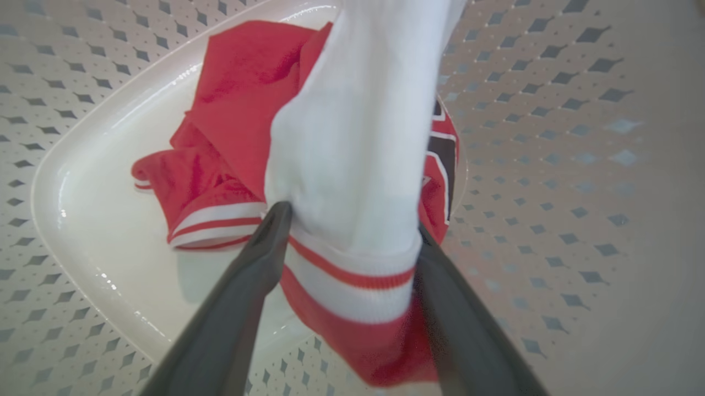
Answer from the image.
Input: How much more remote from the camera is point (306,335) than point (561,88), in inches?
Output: 2.2
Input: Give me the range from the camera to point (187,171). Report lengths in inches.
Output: 5.3
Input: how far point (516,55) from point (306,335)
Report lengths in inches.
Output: 7.5
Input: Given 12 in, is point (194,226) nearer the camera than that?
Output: yes
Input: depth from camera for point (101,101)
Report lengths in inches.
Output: 5.5
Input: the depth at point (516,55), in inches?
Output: 4.7
